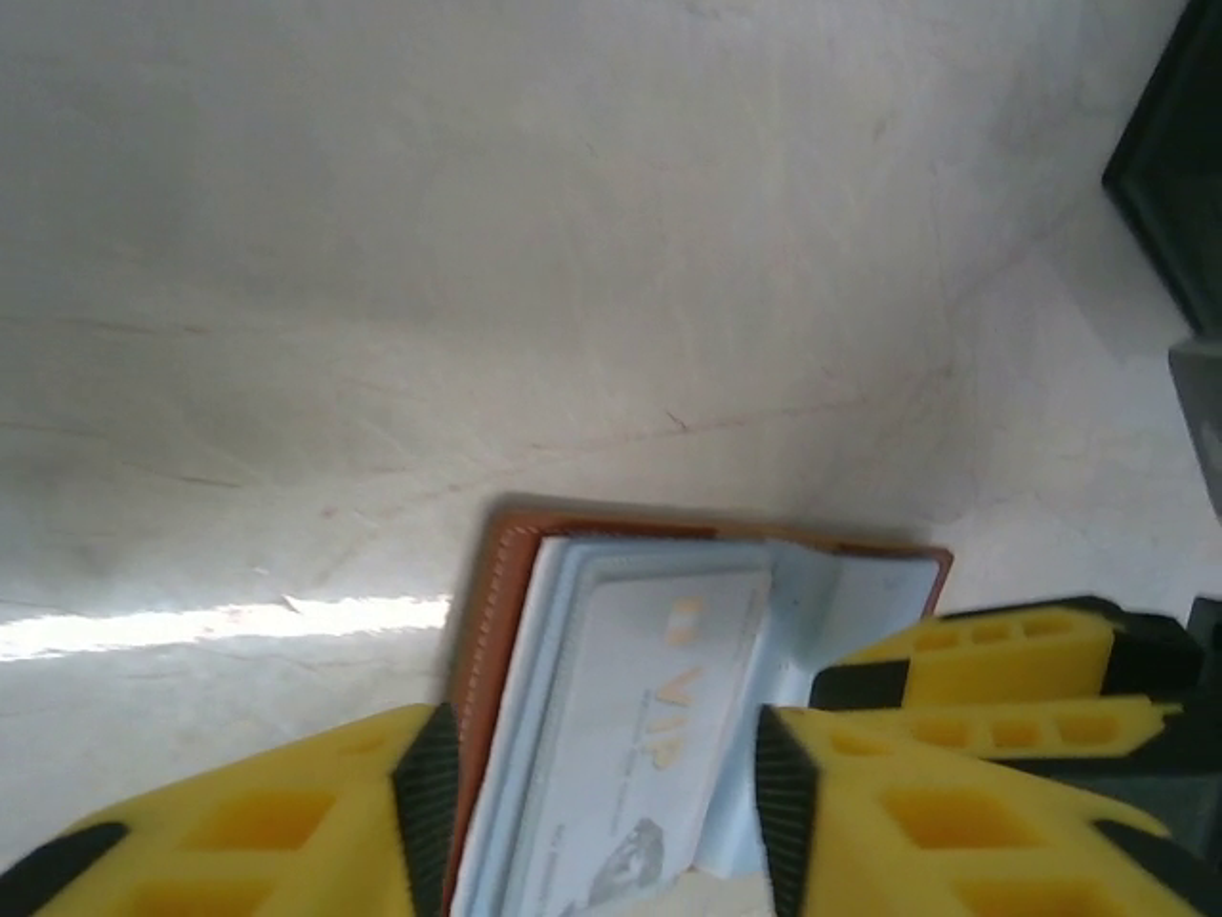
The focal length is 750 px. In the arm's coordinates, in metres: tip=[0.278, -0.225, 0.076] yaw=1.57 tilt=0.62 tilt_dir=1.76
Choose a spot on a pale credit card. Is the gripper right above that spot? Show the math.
Pale credit card: at (646, 692)
Where the gripper would land: (418, 565)
Offset right in the image ≈ 0.044 m
Offset up in the image ≈ -0.040 m
Image right, in the arm's axes = (cos(yaw), sin(yaw)) = (cos(1.57), sin(1.57)) = (0.001, 1.000)
Image up, in the arm's axes = (-sin(yaw), cos(yaw)) = (-1.000, 0.001)
Move = offset right × image right + offset up × image up = 0.044 × (0.001, 1.000) + (-0.040) × (-1.000, 0.001) = (0.040, 0.044) m
Goal = tip + move = (0.278, -0.225) + (0.040, 0.044) = (0.318, -0.181) m
Length of the move = √(0.040² + 0.044²) = 0.059 m
Lined up (within 0.02 m)? 0.059 ≥ 0.02, so no
